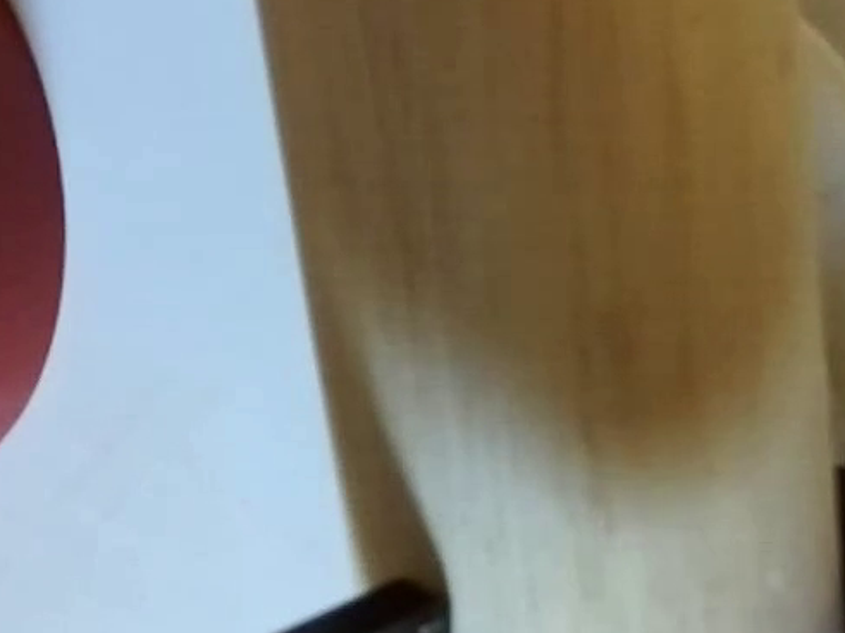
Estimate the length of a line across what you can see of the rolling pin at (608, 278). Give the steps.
Physical span: about 5.1 cm
Edges: (310, 300), (815, 263)
Apparent span = sqrt((815 - 310)^2 + (300 - 263)^2) = 506 px
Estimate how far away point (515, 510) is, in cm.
13.1
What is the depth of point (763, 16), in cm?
11.8
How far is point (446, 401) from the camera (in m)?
0.128
